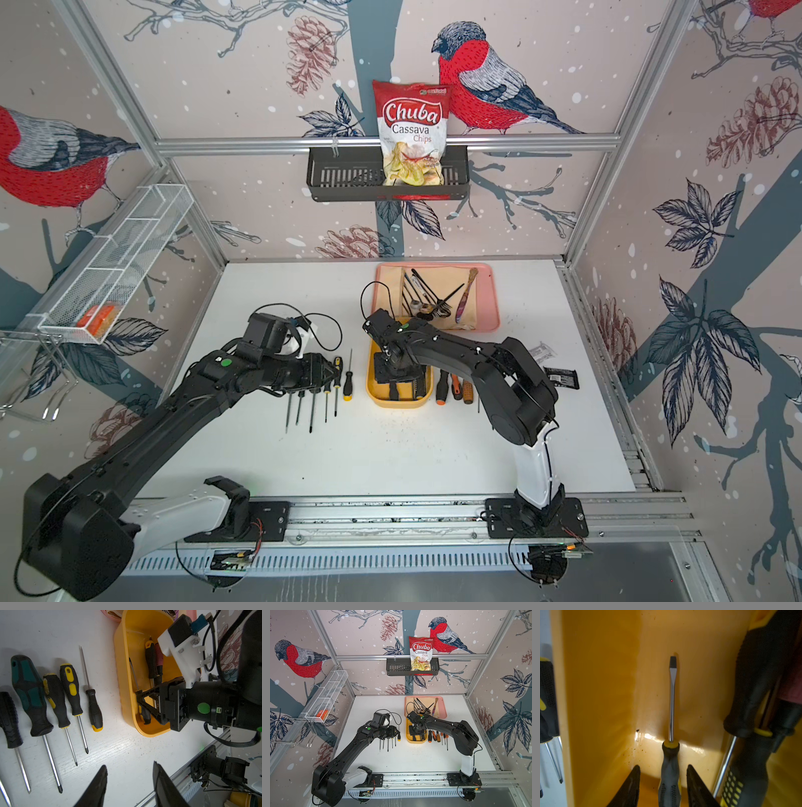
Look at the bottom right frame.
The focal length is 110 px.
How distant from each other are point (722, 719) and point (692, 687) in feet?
0.130

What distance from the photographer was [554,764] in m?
0.148

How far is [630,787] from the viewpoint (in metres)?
0.071

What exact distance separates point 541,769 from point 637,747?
17.3 cm

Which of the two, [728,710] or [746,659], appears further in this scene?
[728,710]

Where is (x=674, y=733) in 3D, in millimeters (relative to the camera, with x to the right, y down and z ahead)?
(4, 24, 116)

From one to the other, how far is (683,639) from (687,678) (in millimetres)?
30

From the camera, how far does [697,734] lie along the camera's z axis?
114mm

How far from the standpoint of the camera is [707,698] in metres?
0.105

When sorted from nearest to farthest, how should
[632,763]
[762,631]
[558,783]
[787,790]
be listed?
[762,631], [787,790], [632,763], [558,783]

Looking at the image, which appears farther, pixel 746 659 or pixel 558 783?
pixel 558 783

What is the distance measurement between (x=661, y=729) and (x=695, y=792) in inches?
2.26

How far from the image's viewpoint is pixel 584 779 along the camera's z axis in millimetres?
66

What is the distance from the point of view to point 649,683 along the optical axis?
0.344 feet

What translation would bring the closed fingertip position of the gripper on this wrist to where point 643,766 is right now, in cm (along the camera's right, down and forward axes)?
(-2.5, 1.4, 3.4)

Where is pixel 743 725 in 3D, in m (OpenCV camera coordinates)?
(0.056, 0.012, 0.092)

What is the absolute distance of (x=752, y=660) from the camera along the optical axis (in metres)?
0.079

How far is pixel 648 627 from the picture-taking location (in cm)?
9.2

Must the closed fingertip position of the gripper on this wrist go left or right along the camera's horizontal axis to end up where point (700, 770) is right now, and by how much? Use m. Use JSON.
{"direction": "right", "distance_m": 0.039}

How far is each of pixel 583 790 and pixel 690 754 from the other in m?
0.093

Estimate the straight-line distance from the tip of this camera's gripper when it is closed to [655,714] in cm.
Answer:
4.9

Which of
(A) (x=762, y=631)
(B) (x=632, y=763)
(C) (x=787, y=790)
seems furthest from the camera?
(B) (x=632, y=763)

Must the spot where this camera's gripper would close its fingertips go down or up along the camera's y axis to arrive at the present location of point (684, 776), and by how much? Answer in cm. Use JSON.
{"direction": "down", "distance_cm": 2.1}

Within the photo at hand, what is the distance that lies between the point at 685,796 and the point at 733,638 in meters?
0.157

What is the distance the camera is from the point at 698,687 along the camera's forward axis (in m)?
0.103

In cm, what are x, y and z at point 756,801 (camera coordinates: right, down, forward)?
(6.9, 7.0, 9.7)
